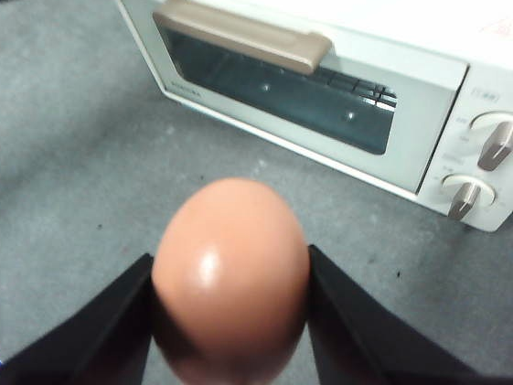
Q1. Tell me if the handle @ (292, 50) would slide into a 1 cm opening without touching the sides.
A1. No.

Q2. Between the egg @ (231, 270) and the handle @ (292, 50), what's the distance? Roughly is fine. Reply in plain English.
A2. distance from the egg @ (231, 270) to the handle @ (292, 50) is roughly 20 cm

